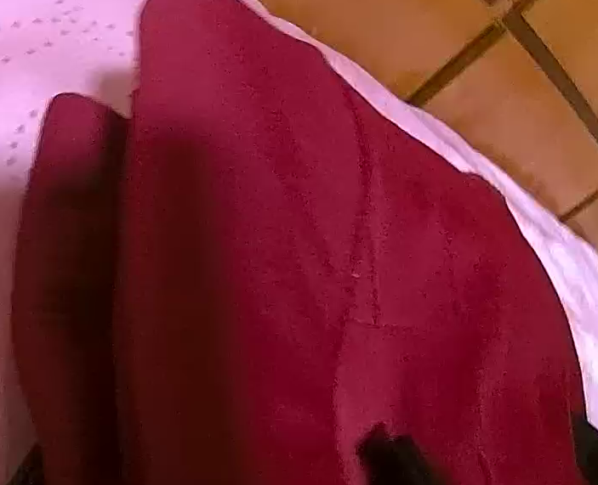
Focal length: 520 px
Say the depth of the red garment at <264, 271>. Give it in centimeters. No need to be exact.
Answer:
10
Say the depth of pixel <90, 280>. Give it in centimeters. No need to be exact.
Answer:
11
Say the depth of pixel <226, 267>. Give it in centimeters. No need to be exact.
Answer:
10
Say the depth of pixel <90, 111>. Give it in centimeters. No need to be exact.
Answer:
15
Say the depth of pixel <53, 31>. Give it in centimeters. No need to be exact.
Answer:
17
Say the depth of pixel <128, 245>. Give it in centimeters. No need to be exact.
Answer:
10
